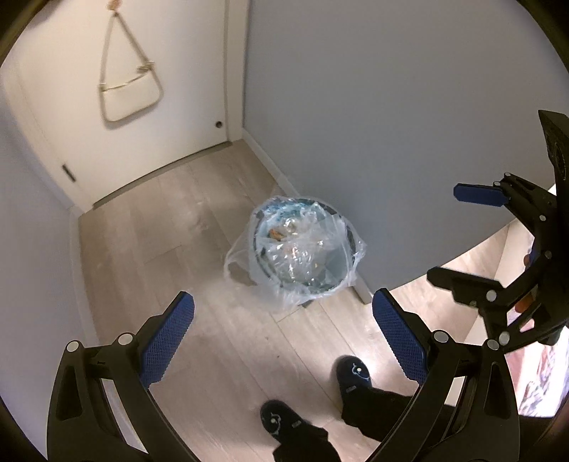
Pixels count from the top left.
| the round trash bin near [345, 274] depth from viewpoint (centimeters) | 43.6 |
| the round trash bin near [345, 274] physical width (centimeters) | 25.6 |
